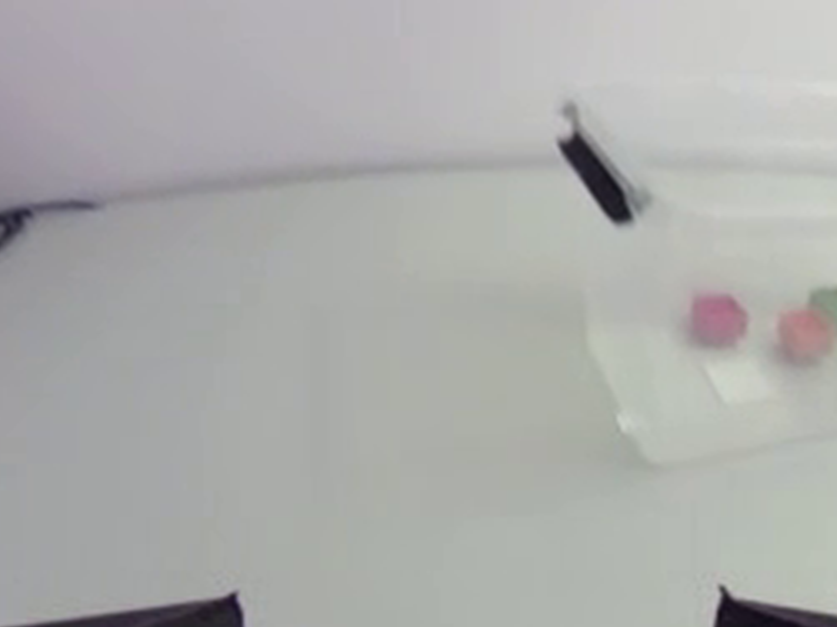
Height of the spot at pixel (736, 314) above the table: 11.1 cm
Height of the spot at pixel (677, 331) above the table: 10.2 cm
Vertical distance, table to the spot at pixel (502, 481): 0.0 cm
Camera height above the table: 32.2 cm
